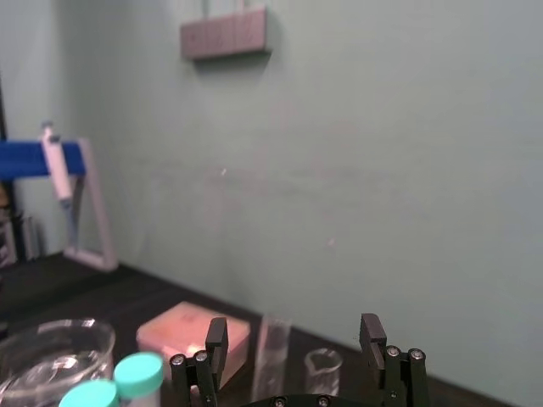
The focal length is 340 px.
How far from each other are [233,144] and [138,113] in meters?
0.393

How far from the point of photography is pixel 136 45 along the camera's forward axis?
1.014 meters

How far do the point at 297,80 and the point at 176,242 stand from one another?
62.8cm

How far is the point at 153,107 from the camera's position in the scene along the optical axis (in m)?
1.021

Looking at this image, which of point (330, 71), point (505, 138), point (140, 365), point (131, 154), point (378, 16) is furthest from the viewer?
point (131, 154)

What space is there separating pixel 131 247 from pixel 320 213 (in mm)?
768

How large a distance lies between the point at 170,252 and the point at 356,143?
27.91 inches

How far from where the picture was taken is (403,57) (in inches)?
25.21

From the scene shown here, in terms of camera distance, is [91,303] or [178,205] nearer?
[91,303]

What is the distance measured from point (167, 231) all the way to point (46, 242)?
0.866 metres

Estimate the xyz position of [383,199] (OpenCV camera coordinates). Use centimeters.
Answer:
(22.9, -2.0, 70.7)

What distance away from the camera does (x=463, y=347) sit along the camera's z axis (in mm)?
672

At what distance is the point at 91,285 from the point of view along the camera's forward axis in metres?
0.650

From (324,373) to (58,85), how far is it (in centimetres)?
142.4

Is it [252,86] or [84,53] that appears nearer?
[252,86]

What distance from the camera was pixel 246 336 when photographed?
42.5 cm

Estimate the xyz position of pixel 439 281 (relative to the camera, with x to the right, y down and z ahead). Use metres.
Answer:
(0.335, 0.147, 0.675)

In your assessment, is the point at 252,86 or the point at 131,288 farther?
the point at 252,86

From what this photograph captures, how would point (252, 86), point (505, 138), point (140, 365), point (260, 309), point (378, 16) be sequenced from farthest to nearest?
point (260, 309), point (252, 86), point (378, 16), point (505, 138), point (140, 365)

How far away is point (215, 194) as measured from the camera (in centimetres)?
95.1

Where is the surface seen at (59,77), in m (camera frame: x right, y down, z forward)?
(-0.816, -0.499, 1.256)

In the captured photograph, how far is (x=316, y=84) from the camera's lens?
0.740m

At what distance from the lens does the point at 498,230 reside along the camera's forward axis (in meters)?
0.605
